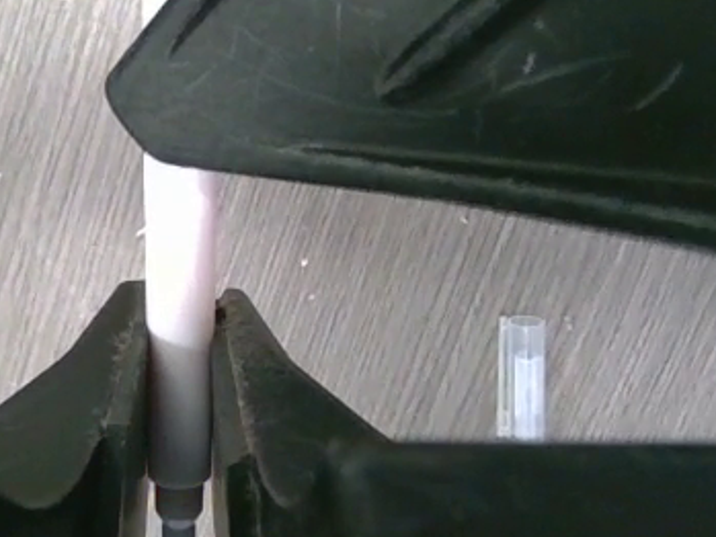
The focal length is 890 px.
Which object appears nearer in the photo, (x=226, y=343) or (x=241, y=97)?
(x=241, y=97)

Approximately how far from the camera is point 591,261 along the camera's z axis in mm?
296

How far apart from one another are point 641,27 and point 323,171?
3.2 cm

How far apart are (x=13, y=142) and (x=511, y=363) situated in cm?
17.3

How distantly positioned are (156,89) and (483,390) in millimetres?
225

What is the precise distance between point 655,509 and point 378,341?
10.26 inches

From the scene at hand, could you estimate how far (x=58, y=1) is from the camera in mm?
257

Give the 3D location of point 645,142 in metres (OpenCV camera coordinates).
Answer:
(0.024, -0.011, 0.080)

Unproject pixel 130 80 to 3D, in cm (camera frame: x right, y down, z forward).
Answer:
(-2.6, -2.1, 9.7)

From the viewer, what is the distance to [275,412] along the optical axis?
0.093 meters

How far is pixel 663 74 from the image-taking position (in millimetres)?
77

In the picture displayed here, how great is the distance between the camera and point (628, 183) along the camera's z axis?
0.267ft

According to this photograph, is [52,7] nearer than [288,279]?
Yes

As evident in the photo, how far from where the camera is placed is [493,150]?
0.085 m

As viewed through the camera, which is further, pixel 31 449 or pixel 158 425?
pixel 158 425

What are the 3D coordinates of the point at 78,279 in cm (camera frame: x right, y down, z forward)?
(-9.1, 0.4, 28.0)

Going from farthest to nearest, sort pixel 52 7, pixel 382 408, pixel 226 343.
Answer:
pixel 382 408, pixel 52 7, pixel 226 343

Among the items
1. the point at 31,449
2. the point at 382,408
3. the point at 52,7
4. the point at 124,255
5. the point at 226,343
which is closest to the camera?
the point at 31,449

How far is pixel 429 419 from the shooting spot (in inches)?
12.02

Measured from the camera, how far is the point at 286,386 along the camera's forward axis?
10.1 centimetres

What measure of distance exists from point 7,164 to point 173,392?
0.583 feet

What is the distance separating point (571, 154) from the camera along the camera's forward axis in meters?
0.083
